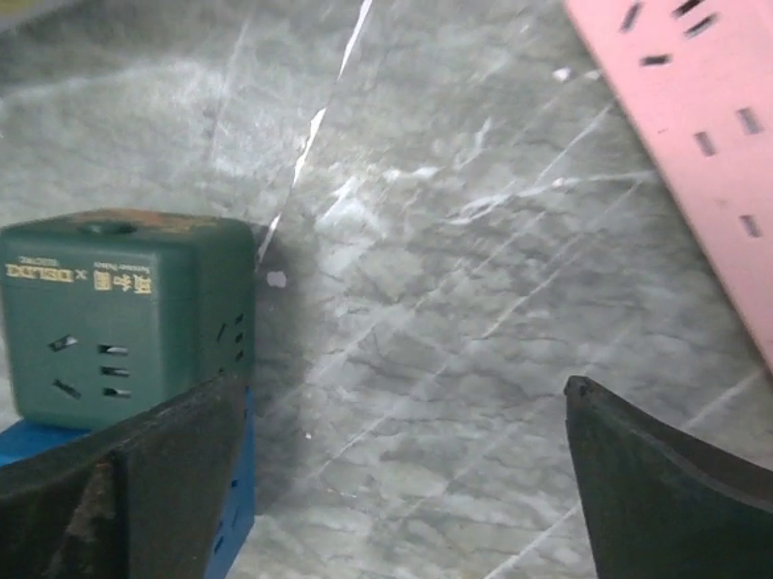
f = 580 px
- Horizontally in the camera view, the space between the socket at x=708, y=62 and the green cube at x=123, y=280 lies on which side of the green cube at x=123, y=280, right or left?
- Right.
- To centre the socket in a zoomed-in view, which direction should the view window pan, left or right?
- Right.
